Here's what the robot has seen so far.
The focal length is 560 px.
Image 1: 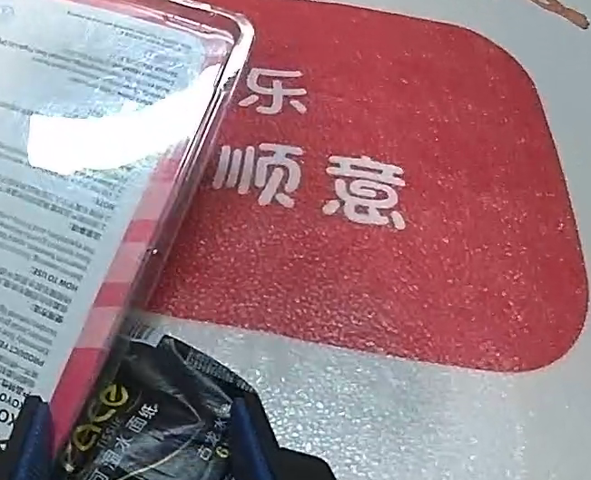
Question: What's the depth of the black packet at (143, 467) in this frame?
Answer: 116 millimetres.

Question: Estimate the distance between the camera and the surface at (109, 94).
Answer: 139 millimetres.

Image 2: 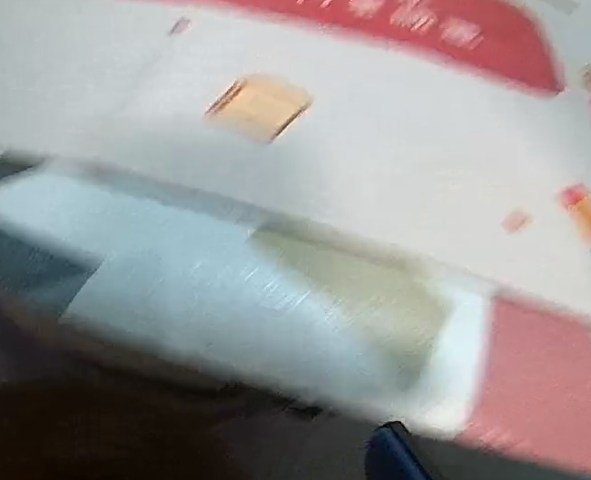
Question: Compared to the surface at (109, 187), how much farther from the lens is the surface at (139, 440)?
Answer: 124 millimetres.

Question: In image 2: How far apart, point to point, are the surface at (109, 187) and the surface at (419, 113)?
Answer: 172 millimetres.

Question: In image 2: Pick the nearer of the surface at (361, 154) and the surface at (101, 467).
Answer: The surface at (361, 154).

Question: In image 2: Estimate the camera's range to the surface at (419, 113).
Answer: 301 millimetres.

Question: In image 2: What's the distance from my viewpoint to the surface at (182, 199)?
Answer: 231 millimetres.

